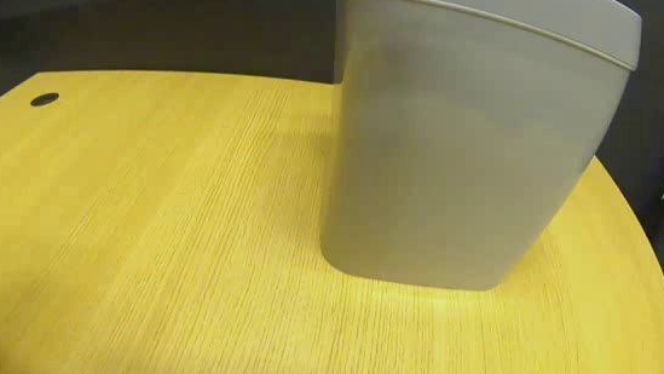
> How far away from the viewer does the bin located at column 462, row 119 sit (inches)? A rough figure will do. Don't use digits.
Nine inches.
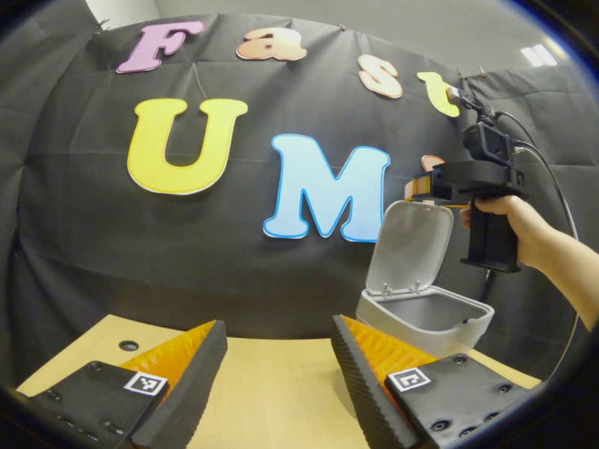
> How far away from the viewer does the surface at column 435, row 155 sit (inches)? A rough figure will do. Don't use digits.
Thirty-three inches.
